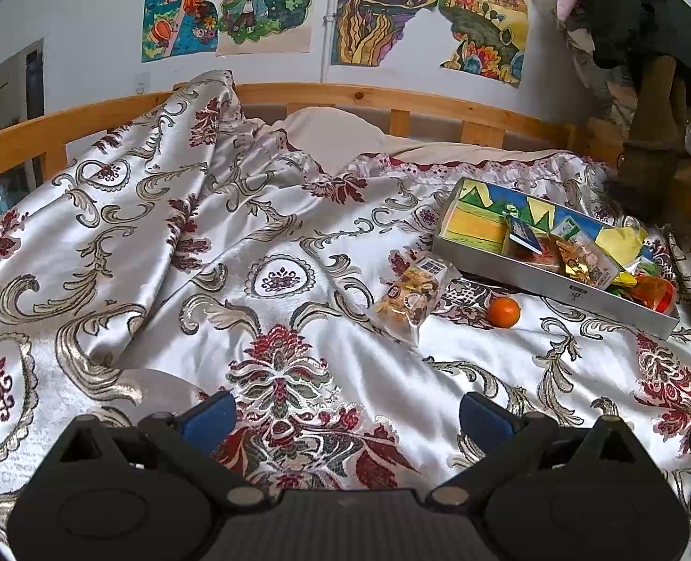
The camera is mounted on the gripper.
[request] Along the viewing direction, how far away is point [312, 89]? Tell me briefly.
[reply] Close to 31.2 inches.
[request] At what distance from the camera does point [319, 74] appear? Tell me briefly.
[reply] Looks like 32.2 inches.
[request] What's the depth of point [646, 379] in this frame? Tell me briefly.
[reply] Roughly 9.5 inches from the viewpoint.
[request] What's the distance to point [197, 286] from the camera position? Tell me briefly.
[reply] 10.6 inches or so.
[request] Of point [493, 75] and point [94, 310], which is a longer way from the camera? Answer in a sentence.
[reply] Point [493, 75] is the farther one.
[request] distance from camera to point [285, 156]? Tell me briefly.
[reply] Somewhere near 25.3 inches.
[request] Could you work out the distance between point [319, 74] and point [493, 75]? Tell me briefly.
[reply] Somewhere around 18.8 inches.
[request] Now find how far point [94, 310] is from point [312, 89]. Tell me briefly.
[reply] approx 31.2 inches
